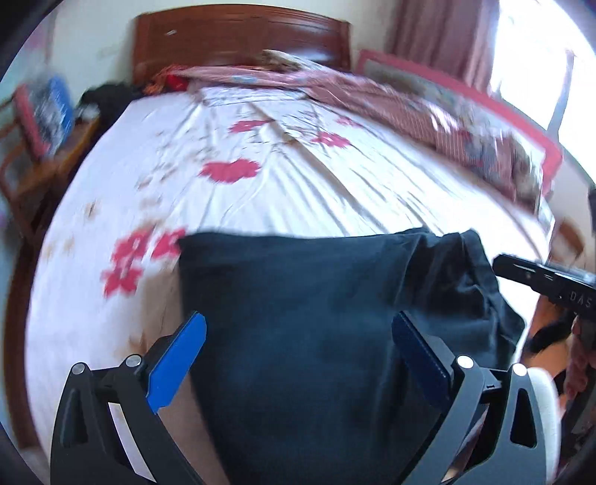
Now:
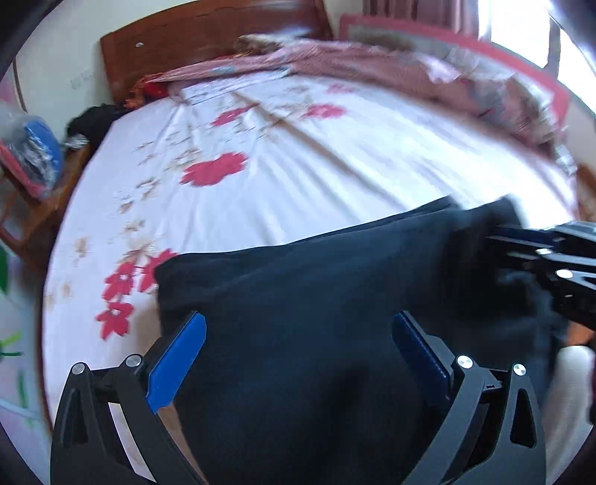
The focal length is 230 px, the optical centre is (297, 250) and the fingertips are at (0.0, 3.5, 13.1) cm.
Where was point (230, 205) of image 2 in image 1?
[244, 203]
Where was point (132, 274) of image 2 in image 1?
[144, 242]
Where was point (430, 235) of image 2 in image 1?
[407, 247]
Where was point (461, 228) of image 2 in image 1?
[431, 246]
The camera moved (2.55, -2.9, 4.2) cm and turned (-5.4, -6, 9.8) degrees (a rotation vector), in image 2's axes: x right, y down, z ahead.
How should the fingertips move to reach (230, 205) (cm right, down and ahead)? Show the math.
Match in image 1: (244, 203)
Lens distortion: small
Corrected for the turn = (244, 203) rotated by (5.4, 6, -9.8) degrees = (259, 189)
Parallax in x = 259 - 230 = 29 px
Pixels from centre = 259 - 297 = -38 px
Depth = (focal length * move right - pixels from centre * move ahead) / parallax = (230 * 2.55 - (-38) * 4.2) / 29 = (586.5 - (-159.6)) / 29 = 746.1 / 29 = 25.7 cm
Right of the camera ≈ -7.9 cm
Down from the camera ≈ -5.2 cm
Offset = (right, down, depth) - fingertips = (-7.9, -5.2, 25.7) - (0.0, 3.5, 13.1) = (-7.9, -8.7, 12.6) cm
Is that point where the fingertips would close? no
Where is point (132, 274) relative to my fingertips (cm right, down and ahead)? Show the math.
Match in image 1: (144, 242)
Lens distortion: too large to triangulate
Depth by eye ≈ 20.8 cm
Right of the camera ≈ -18.7 cm
Down from the camera ≈ 2.6 cm
Offset = (right, down, depth) - fingertips = (-18.7, 2.6, 20.8) - (0.0, 3.5, 13.1) = (-18.7, -0.9, 7.7) cm
Is that point where the fingertips would close? no
